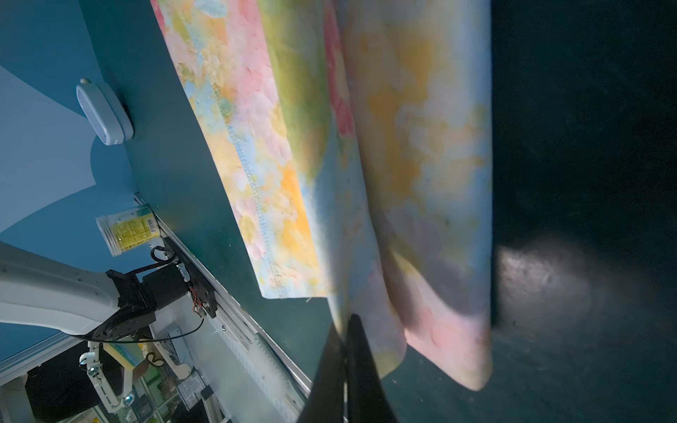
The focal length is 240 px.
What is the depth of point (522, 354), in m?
0.108
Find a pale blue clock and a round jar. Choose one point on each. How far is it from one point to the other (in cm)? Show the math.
Pale blue clock: at (103, 112), depth ≈ 38.6 cm
Round jar: at (126, 232), depth ≈ 49.3 cm
Offset across the image ≈ 20.4 cm
Depth offset = 49.3 - 38.6 = 10.7 cm
Straight-line distance = √(offset across the image² + depth offset²) = √(20.4² + 10.7²) = 23.0 cm
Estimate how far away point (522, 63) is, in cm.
7.9
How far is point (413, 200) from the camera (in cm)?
10.6
